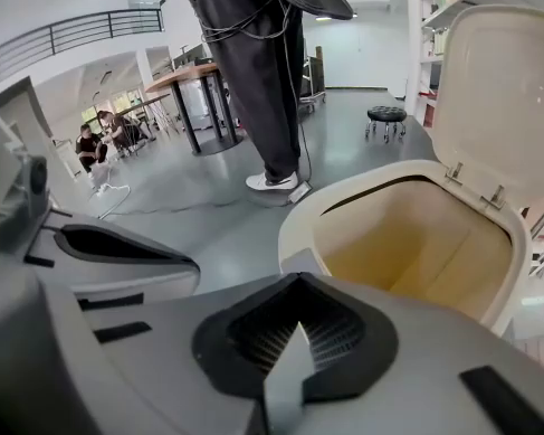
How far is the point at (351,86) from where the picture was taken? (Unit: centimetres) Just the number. 361.3
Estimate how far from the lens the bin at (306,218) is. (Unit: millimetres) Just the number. 163
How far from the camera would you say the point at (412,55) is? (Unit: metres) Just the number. 0.952
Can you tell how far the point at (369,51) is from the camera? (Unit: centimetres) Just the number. 268.5
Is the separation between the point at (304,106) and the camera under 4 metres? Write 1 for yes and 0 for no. 1
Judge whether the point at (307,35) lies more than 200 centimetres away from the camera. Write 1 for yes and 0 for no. 1
